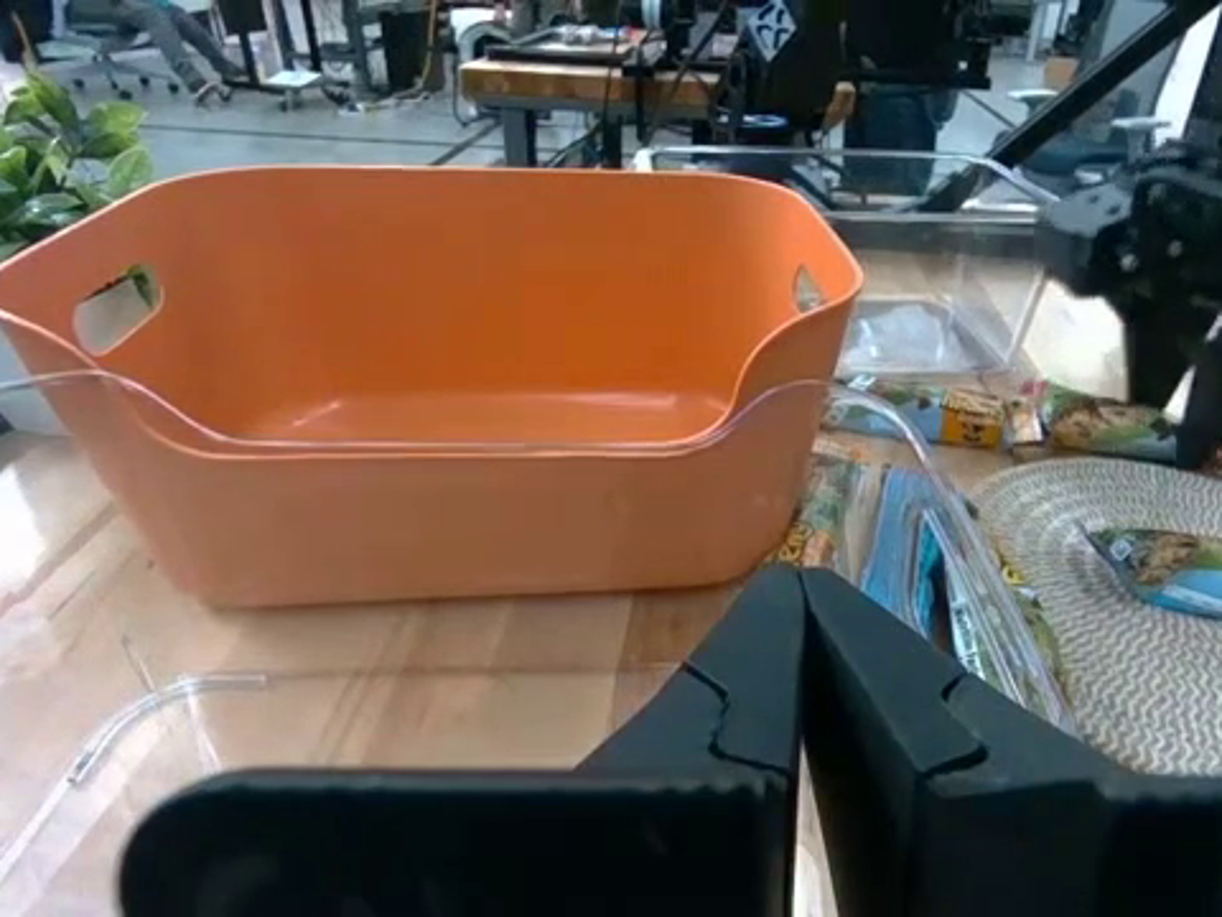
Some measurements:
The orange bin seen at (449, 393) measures 23.3 cm across.
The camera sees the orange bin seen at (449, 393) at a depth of 44.1 cm.
